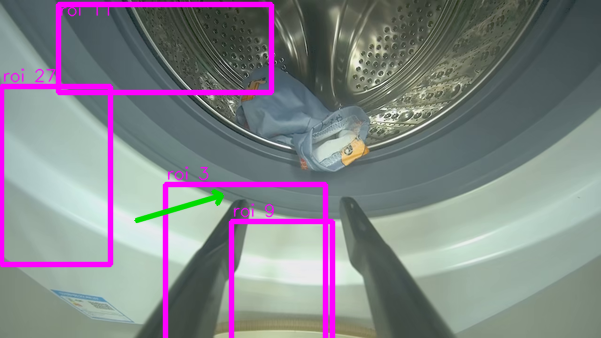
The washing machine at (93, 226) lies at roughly 167 mm from the camera.
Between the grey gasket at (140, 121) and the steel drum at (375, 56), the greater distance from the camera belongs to the steel drum.
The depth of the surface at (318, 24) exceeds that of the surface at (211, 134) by 185 mm.
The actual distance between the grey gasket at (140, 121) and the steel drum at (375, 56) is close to 380 mm.
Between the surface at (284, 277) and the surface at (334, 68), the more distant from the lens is the surface at (334, 68).
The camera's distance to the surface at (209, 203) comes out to 174 mm.
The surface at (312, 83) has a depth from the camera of 424 mm.
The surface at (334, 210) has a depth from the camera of 181 mm.
